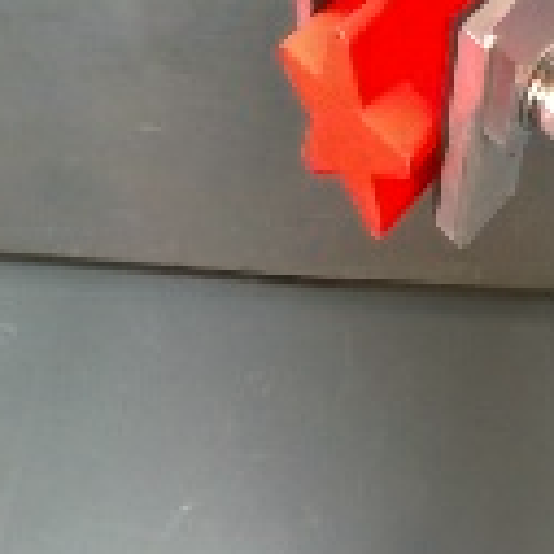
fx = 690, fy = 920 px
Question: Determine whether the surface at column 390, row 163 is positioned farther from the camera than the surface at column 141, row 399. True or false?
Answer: False.

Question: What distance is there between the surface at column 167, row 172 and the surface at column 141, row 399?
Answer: The straight-line distance between the surface at column 167, row 172 and the surface at column 141, row 399 is 8.1 centimetres.

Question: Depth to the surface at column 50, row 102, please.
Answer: From the look of it, the surface at column 50, row 102 is 33.5 centimetres from the camera.

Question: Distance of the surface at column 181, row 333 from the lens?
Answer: The image puts the surface at column 181, row 333 at a depth of 33.3 centimetres.

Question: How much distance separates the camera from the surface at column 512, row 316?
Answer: Along the camera's viewing axis, the surface at column 512, row 316 is 32.1 centimetres out.

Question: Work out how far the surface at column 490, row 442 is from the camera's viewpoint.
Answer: The surface at column 490, row 442 lies at roughly 29.4 centimetres from the camera.

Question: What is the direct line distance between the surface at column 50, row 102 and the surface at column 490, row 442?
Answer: distance from the surface at column 50, row 102 to the surface at column 490, row 442 is roughly 23.6 centimetres

